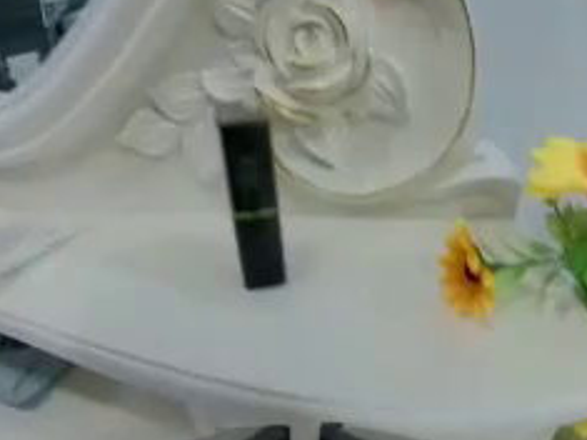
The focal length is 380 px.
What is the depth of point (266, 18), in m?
0.17
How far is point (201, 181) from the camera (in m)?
0.23
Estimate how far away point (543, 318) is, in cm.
13.0
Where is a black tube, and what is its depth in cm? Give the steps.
Position in the image: (253, 196)
Edge pixels: (241, 109), (266, 287)
Size in pixels = sqrt((266 - 241)**2 + (287 - 109)**2) = 180 px
Actual size ~ 7.6 cm
Depth = focal length * actual size / size in pixels = 380 * 7.6 / 180 = 16.0 cm
